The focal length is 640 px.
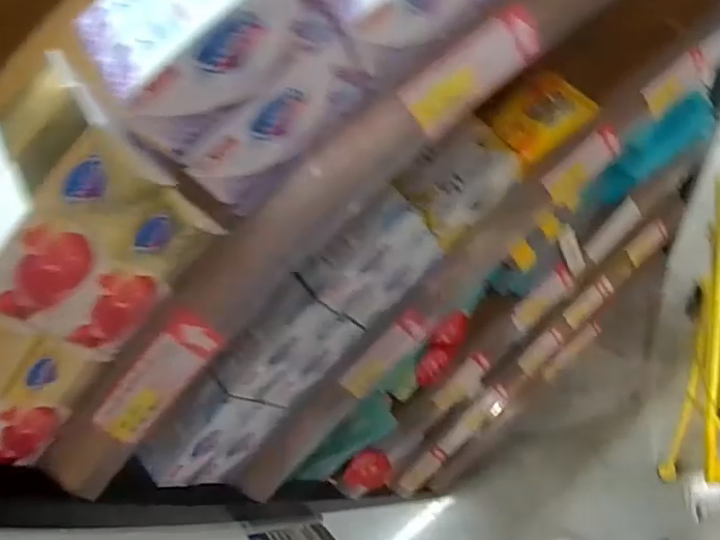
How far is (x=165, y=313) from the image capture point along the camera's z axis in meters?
0.350

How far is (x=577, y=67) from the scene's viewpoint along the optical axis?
57.6 centimetres

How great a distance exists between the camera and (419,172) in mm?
541

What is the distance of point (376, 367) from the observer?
23.11 inches

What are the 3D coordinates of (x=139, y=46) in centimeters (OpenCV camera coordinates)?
(-9.9, -9.2, 24.8)

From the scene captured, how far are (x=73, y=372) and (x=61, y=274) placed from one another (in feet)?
0.254

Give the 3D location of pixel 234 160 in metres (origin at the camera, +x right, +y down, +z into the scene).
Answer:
(-0.065, -0.054, 0.311)

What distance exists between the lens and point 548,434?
131.7 cm

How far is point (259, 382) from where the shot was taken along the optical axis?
482 millimetres

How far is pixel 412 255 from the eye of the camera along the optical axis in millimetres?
516

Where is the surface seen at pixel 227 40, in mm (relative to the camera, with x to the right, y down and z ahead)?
(-61, -95, 253)

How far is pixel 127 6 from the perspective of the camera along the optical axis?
26.1 cm

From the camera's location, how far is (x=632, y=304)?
1.337 metres
